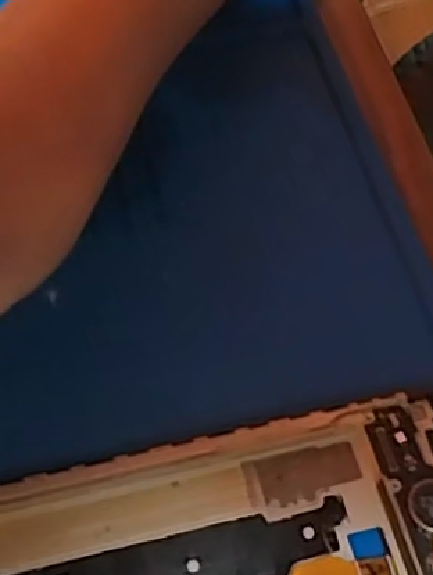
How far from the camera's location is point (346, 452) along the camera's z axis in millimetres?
159

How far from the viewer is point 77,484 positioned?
15.2cm

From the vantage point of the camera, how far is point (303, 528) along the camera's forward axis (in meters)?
0.151

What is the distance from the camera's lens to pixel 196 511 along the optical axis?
0.498 ft

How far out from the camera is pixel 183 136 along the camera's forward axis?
205mm

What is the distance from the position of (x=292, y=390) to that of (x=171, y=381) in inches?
1.01

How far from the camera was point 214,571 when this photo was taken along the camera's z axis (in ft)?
0.479

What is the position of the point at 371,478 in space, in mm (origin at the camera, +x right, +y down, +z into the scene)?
(30, 37, 155)

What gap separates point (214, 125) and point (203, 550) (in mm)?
110

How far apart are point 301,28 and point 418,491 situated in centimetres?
14.5

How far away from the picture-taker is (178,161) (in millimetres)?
202

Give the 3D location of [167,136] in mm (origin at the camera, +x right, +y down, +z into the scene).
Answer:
(-12, -39, 203)

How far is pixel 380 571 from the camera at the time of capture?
0.145 meters

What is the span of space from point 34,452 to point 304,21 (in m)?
0.151

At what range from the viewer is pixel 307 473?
15.7cm

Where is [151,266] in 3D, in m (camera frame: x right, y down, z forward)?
(-0.015, -0.005, 0.186)
